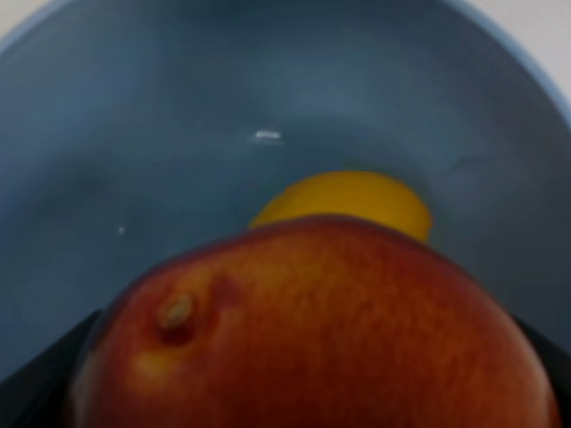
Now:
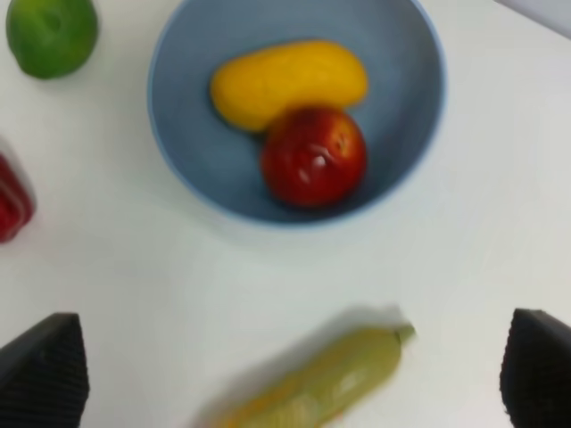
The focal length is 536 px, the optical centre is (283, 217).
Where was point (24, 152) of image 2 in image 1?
out of view
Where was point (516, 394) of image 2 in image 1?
on the gripper
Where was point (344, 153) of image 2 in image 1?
out of view
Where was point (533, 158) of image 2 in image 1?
out of view
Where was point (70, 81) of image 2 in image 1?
out of view
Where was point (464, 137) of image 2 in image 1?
out of view
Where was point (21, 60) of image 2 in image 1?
out of view
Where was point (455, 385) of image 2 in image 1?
out of view
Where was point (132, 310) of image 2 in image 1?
out of view
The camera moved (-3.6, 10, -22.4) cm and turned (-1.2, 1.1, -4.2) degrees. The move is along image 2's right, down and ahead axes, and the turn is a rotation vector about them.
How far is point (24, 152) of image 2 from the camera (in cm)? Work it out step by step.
Match in image 1: out of view, so can't triangulate
Depth by eye ≈ 43.7 cm
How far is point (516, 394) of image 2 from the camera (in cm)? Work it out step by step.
Match in image 1: it moves with the camera, so can't triangulate
Depth by eye ≈ 11.5 cm
